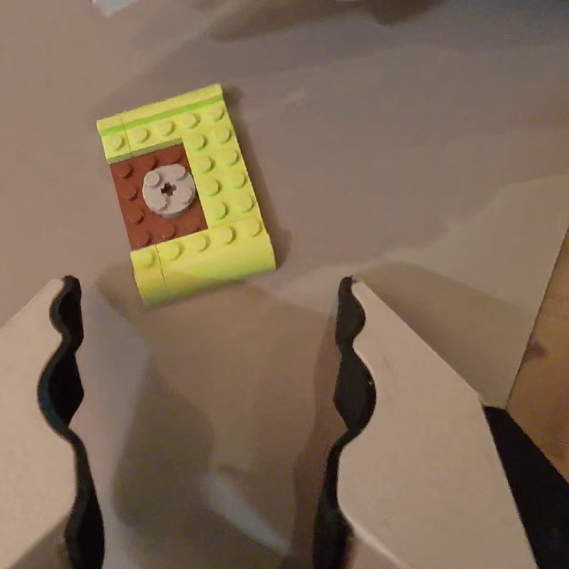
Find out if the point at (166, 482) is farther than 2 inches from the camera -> Yes.
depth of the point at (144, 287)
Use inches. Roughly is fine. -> I'd estimate 6 inches.
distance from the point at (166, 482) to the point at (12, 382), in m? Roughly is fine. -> I get 0.06 meters.
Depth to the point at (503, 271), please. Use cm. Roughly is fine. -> Close to 16 centimeters.
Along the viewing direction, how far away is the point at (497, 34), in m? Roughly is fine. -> 0.19 meters or so.
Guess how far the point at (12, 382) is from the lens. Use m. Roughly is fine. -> That's 0.09 meters.
